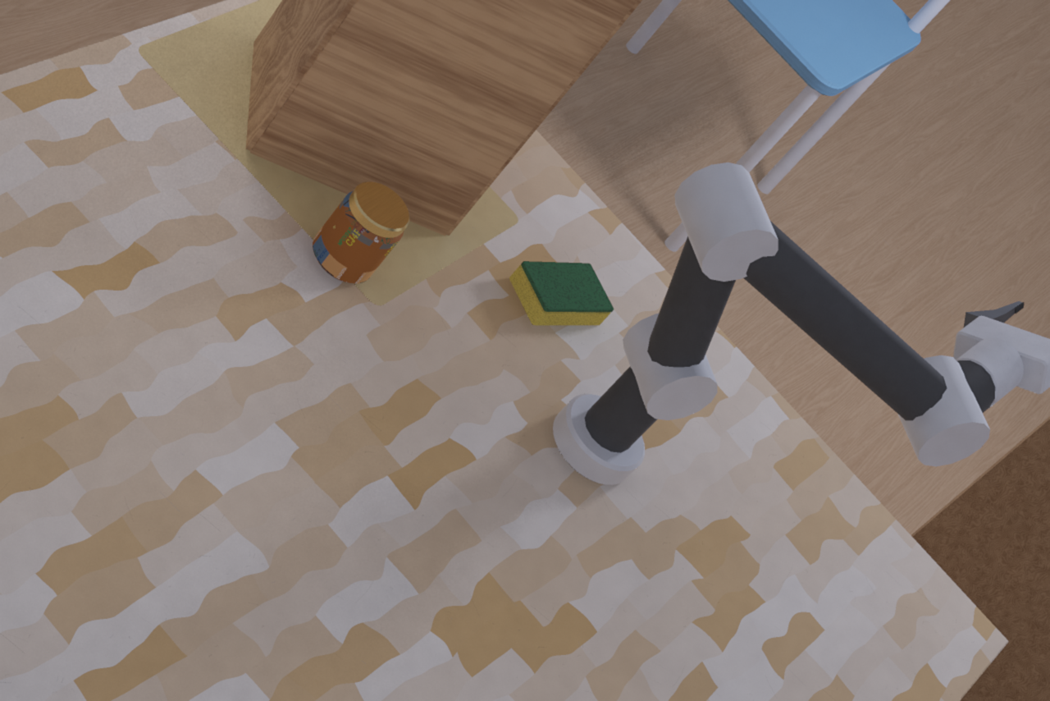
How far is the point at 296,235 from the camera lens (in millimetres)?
2505

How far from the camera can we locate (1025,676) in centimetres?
354.0

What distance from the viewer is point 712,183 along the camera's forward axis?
225.3 centimetres

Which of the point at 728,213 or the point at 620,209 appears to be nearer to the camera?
the point at 728,213

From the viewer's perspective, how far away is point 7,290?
221.3 cm

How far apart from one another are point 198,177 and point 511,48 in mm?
369

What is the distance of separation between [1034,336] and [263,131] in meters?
0.89

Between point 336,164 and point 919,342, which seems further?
point 919,342

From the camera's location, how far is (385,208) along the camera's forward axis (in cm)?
246.0

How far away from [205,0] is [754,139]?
1230 mm

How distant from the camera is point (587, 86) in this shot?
4281 millimetres

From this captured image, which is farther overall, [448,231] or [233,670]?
[448,231]

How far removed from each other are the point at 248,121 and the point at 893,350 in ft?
2.55

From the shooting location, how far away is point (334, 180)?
8.469 ft

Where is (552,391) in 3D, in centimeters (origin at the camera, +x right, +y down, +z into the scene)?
(3.1, 4.6, 258.5)

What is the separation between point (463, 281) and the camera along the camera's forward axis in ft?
8.59

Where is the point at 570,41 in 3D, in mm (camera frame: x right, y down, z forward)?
(49, -333, 2447)
